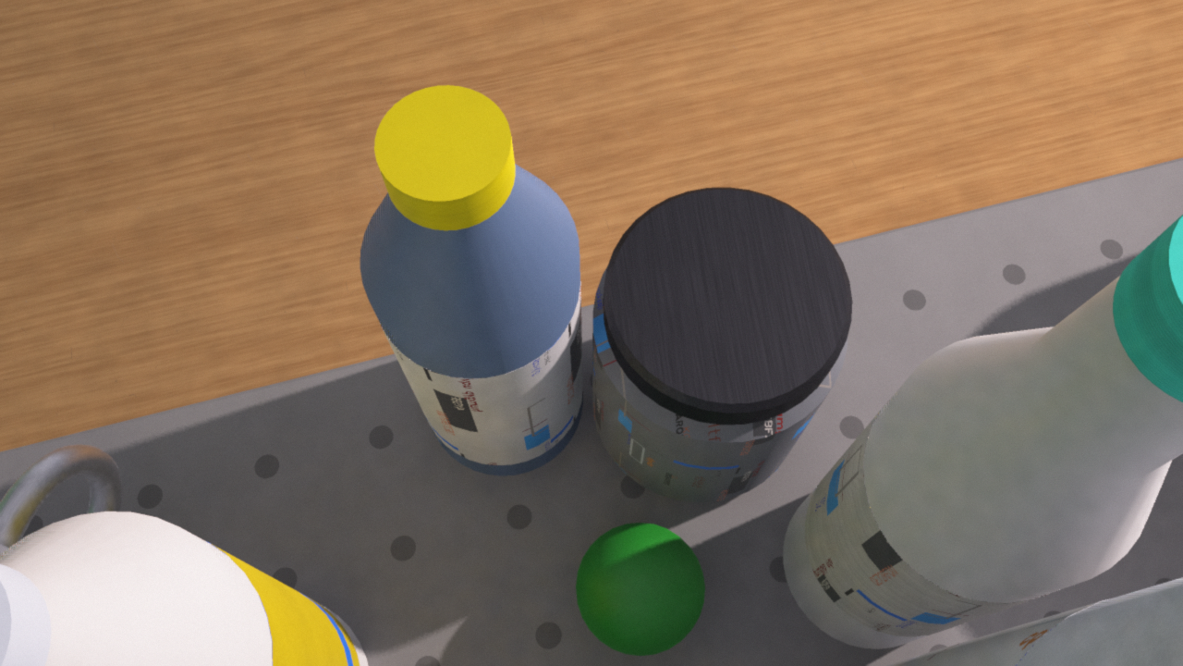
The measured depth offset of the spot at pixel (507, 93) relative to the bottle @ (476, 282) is 112.9 cm.
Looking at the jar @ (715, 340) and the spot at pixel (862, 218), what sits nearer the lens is the jar @ (715, 340).
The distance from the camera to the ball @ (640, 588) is 31.1 cm.
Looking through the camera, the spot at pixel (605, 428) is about 34.6 cm away.
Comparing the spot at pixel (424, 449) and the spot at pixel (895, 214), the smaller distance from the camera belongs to the spot at pixel (424, 449).
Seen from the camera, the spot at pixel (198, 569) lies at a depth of 21.8 cm.
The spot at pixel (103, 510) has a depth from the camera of 33.5 cm.
